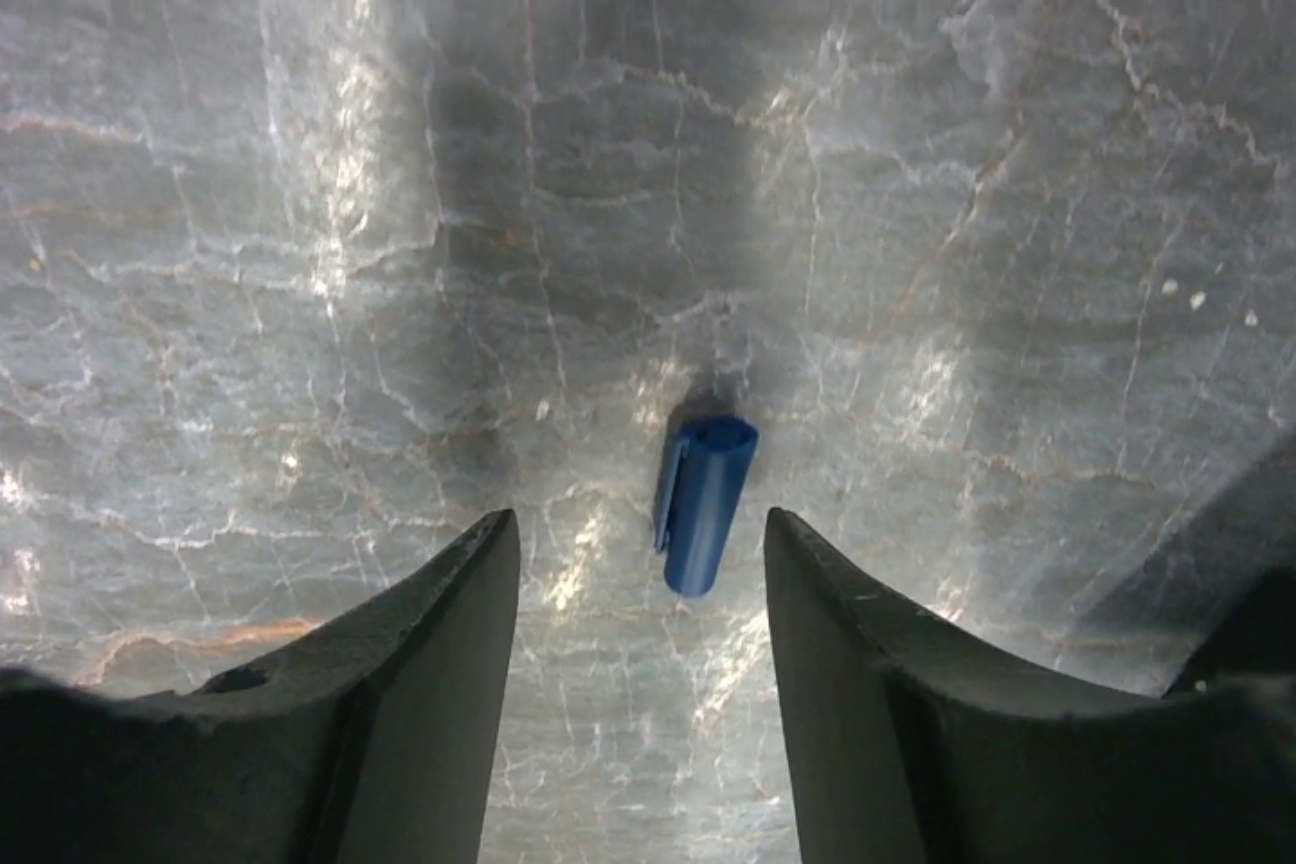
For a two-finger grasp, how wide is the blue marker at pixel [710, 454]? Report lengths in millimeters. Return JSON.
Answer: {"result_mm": 15}
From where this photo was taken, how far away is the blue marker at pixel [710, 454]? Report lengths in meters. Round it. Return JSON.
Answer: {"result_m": 0.14}
